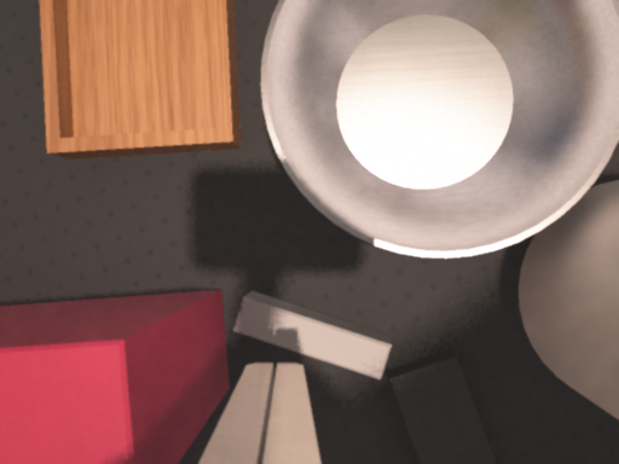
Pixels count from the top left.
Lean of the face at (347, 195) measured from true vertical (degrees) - 45 degrees
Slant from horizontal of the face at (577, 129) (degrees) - 52 degrees
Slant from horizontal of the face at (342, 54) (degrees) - 33 degrees
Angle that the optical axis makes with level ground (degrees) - 86 degrees
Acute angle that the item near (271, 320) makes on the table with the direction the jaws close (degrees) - 18 degrees
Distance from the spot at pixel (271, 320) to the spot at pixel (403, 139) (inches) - 3in
